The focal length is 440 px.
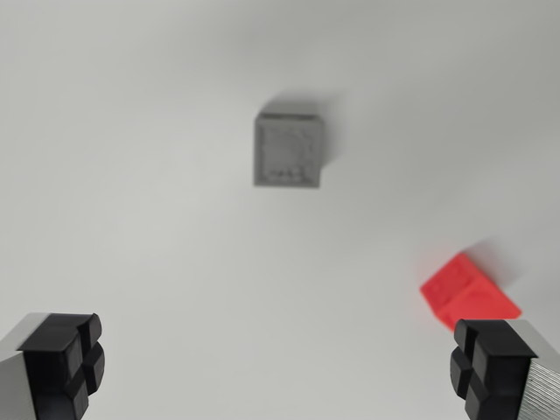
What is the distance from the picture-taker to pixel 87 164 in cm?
40.7

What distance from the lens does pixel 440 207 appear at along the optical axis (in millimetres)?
414

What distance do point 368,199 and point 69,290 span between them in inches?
12.14

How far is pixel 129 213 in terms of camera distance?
0.42 metres

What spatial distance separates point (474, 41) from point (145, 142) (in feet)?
0.97

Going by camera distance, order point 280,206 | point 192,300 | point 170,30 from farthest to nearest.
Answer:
point 192,300 > point 280,206 > point 170,30

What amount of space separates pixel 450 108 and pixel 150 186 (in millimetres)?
278

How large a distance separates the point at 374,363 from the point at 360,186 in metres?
0.19

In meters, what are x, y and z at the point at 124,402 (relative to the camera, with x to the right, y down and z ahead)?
(-0.176, 0.207, 0.484)

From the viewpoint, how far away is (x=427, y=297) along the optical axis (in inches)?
16.39

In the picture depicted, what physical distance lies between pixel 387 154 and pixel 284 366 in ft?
0.80

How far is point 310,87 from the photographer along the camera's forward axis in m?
0.38

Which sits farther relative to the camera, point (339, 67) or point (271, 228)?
point (271, 228)

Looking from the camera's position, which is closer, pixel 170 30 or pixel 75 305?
pixel 170 30

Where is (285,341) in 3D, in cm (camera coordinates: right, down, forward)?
(-0.2, 13.5, 45.9)

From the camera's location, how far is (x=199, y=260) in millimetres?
434

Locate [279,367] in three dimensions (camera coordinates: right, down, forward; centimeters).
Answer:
(-0.8, 16.4, 46.8)

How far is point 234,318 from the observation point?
452 mm

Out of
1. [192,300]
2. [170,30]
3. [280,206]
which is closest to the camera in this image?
[170,30]

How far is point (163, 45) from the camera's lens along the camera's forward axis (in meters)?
0.38

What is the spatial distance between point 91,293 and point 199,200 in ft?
0.49

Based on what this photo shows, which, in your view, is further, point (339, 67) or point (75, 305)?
point (75, 305)

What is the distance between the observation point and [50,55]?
0.38 metres
